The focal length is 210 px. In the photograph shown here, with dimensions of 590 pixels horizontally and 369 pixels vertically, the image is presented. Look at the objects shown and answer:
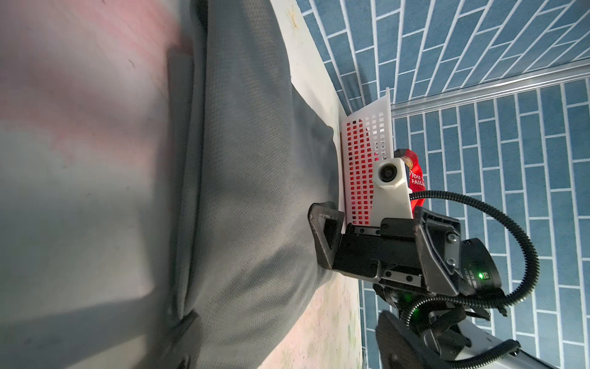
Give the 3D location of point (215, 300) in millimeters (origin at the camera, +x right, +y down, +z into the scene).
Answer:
(-39, 54, 97)

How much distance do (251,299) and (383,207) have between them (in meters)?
0.18

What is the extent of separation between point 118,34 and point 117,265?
83 mm

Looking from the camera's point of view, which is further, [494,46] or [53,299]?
[494,46]

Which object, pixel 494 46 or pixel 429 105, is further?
pixel 429 105

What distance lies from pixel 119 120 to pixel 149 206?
3.3cm

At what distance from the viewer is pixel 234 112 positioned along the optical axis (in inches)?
4.03

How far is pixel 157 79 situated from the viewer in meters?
0.09

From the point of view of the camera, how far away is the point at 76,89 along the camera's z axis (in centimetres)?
6.8

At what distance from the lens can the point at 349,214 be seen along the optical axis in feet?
1.63

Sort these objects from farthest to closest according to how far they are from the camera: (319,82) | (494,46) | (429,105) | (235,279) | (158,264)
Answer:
(429,105) > (494,46) > (319,82) > (235,279) > (158,264)

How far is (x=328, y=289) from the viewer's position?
0.34 metres

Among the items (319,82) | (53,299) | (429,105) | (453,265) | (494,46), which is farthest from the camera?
(429,105)

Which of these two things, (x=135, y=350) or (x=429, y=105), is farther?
(x=429, y=105)

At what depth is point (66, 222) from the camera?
2.42 inches

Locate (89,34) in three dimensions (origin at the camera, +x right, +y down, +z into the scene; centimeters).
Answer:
(-7.2, -4.9, 7.4)

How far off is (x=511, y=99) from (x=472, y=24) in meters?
0.36

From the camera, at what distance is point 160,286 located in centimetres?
8.5

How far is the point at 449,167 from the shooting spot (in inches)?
26.03

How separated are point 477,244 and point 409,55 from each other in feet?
1.33

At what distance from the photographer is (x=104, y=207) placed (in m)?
0.07

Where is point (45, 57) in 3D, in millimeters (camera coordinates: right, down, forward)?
(-76, -36, 63)

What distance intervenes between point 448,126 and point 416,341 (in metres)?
0.77
